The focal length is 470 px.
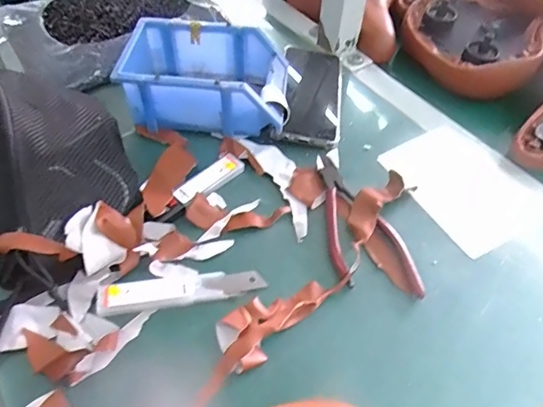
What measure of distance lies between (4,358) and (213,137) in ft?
1.00

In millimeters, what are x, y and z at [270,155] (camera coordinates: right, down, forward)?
(-1, -52, 512)

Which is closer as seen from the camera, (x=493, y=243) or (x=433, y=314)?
(x=433, y=314)

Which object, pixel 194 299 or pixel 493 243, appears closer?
pixel 194 299

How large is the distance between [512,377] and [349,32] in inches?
17.73

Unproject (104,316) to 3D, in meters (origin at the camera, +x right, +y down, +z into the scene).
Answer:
(-0.140, 0.095, 0.388)

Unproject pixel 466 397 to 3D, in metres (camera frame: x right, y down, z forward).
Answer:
(0.152, 0.151, 0.368)

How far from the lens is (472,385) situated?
37.4cm

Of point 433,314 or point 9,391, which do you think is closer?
point 9,391

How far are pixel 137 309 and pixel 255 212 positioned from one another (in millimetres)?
147

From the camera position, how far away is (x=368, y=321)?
1.319ft

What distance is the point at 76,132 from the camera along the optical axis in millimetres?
456

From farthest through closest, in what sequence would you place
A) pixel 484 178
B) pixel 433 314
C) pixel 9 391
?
pixel 484 178, pixel 433 314, pixel 9 391

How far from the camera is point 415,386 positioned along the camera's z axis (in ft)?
1.22

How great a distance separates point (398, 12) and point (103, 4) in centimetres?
44.0

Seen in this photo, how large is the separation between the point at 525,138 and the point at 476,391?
0.28 metres

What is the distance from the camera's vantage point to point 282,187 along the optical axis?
487 mm

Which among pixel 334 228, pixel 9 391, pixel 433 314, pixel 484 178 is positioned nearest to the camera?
pixel 9 391

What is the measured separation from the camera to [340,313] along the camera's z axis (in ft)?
1.32

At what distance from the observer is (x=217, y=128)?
1.766 feet

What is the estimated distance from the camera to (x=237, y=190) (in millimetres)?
484

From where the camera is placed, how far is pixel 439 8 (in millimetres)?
654

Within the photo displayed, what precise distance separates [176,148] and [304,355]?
0.860 feet
